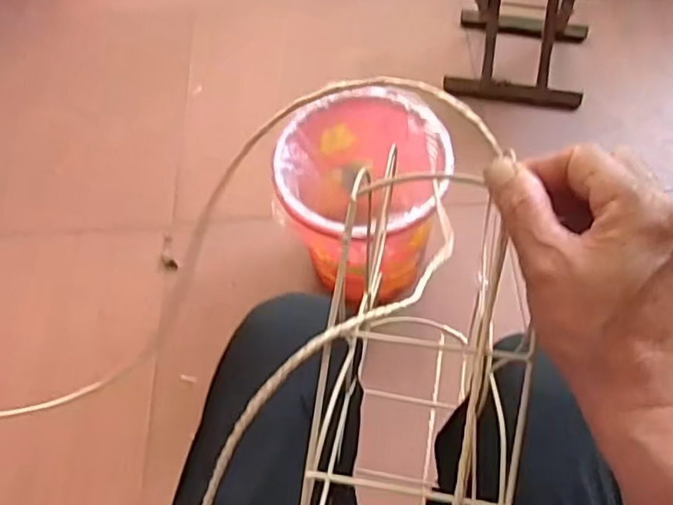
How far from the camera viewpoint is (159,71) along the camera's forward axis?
1312mm

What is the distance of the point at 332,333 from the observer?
13.20 inches

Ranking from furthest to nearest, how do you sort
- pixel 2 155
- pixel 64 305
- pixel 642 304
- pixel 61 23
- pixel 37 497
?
1. pixel 61 23
2. pixel 2 155
3. pixel 64 305
4. pixel 37 497
5. pixel 642 304

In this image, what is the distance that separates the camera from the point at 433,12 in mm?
1285

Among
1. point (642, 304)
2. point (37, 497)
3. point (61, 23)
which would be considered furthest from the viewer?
point (61, 23)

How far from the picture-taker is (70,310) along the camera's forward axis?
3.397ft

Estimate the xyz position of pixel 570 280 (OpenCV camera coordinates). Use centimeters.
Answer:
(11.0, 1.3, 27.9)

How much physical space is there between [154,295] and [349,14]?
72.0 centimetres

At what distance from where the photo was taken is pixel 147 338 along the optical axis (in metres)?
1.025

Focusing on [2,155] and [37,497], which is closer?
[37,497]

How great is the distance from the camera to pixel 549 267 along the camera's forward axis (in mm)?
283

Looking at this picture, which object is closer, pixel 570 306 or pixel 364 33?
pixel 570 306

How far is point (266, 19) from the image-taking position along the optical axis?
1.343 m

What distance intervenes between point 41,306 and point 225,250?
0.314 metres

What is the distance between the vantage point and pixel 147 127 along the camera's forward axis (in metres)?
1.255

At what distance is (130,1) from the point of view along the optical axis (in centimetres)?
141.3

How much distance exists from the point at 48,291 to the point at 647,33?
1.244 metres

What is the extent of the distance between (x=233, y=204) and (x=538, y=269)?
87.4cm

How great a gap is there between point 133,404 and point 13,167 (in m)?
0.561

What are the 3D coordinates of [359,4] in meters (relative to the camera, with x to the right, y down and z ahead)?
(0.052, -0.534, 1.323)

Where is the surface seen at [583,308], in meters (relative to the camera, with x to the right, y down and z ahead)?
(0.115, 0.026, 0.276)

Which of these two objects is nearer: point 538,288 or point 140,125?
point 538,288

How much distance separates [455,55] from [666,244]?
1.056 meters
